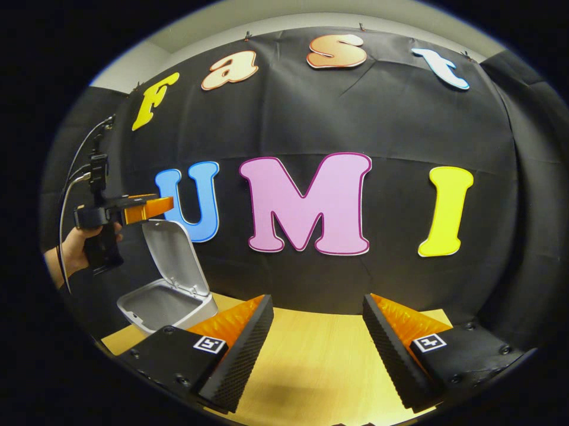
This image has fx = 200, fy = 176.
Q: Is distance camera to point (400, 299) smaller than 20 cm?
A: No
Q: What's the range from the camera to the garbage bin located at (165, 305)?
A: 39.6 cm
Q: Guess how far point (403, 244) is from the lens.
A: 45.6 cm
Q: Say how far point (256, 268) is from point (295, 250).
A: 16.9 cm
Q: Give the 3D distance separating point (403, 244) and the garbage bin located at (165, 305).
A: 71.4 cm
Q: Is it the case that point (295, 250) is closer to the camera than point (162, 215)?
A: Yes
